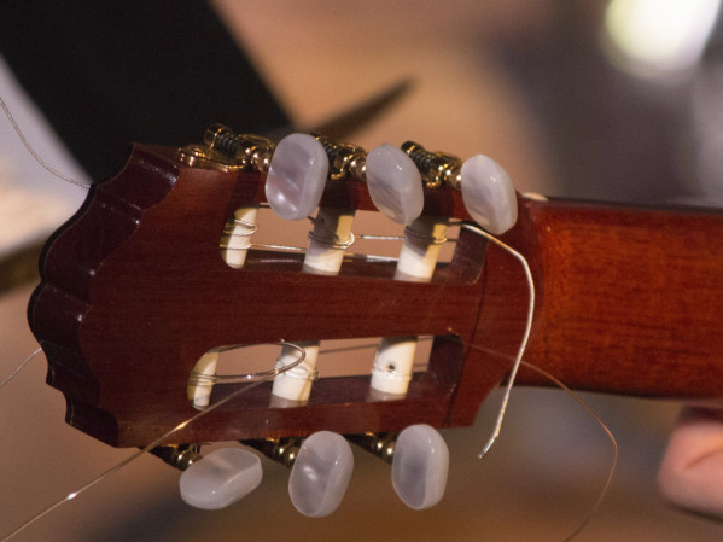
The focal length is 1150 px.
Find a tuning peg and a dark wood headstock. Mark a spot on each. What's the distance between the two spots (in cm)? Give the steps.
Tuning peg: at (320, 473), depth ≈ 42.3 cm
Dark wood headstock: at (199, 306), depth ≈ 42.2 cm
Difference across the image ≈ 7.6 cm
Depth difference = 42.3 - 42.2 = 0.1 cm
Straight-line distance = √(difference across the image² + depth difference²) = √(7.6² + 0.1²) = 7.6 cm
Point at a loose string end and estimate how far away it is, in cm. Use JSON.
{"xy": [524, 336], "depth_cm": 49.1}
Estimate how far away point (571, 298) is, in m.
0.514
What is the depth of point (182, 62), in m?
0.731
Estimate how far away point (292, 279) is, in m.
0.437
